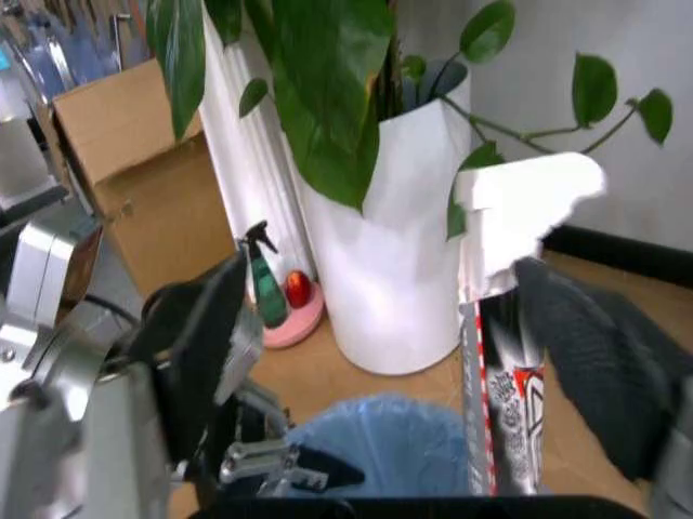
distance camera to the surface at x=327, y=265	71.2 cm
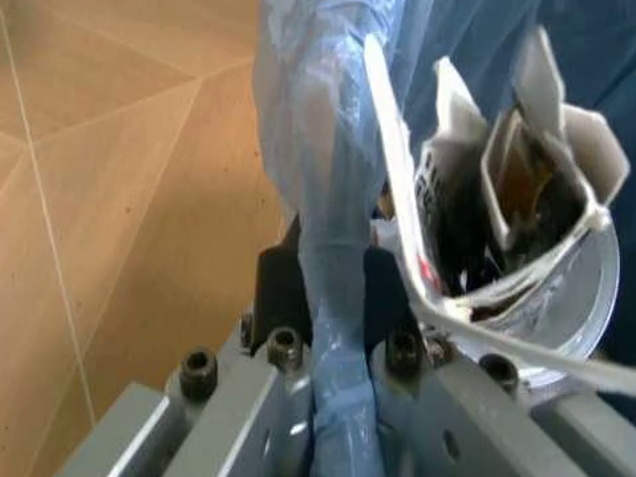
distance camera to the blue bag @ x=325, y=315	9.8 cm
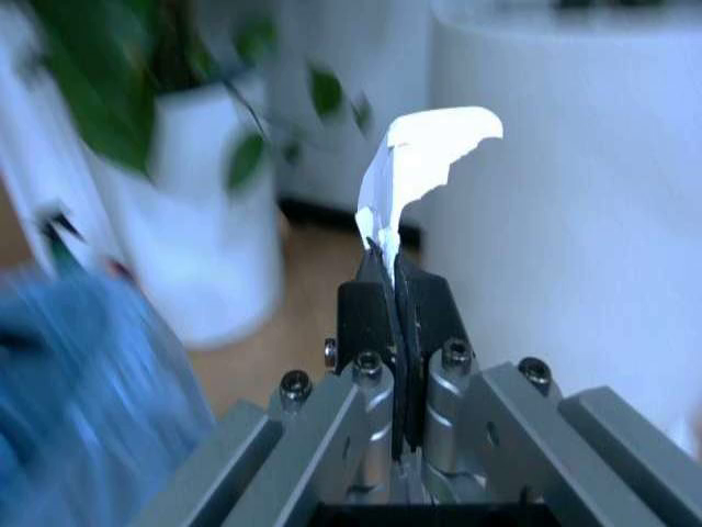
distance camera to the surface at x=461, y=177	41.3 cm
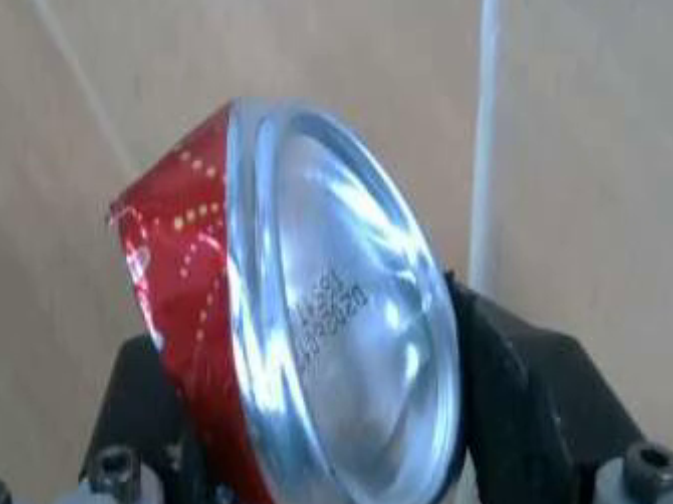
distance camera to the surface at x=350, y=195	12.7 cm
